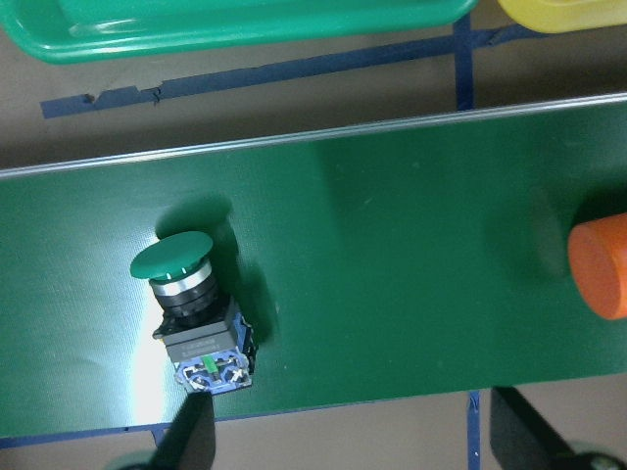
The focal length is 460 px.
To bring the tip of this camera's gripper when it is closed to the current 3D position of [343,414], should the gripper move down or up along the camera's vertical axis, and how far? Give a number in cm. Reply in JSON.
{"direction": "down", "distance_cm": 8.0}

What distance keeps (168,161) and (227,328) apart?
82 millimetres

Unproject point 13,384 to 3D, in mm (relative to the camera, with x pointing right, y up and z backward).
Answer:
(-165, -82, -247)

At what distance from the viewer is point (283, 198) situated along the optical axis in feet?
0.710

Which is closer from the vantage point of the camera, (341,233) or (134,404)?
(341,233)

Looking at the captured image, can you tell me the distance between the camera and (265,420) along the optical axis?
35.2cm

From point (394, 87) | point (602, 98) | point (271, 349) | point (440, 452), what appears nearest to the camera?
point (602, 98)

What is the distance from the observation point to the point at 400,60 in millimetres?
260

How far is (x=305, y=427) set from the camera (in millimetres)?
354

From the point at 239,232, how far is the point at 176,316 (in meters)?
0.049

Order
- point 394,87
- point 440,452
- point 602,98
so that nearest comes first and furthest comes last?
point 602,98, point 394,87, point 440,452

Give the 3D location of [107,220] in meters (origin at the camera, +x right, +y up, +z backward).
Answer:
(-0.100, 0.007, -0.219)

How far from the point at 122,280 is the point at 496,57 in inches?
9.37

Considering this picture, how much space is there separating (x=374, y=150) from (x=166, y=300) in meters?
0.117

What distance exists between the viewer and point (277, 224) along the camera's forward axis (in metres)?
0.221

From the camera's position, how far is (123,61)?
10.23 inches

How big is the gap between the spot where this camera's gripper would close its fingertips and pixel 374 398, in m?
0.100

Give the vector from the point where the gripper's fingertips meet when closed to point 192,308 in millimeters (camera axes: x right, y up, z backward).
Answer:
(-68, 24, -50)

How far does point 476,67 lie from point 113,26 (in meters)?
0.203

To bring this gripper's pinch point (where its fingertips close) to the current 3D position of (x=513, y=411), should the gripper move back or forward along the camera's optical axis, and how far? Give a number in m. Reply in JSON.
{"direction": "back", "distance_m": 0.033}

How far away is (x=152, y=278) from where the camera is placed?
0.206 m

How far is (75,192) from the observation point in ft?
0.703

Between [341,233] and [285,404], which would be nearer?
[341,233]

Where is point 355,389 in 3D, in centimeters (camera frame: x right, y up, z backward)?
(2.2, -8.5, -25.0)

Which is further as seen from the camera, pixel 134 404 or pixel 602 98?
pixel 134 404

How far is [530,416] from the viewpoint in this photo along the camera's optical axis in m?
0.122

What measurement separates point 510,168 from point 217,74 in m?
0.167
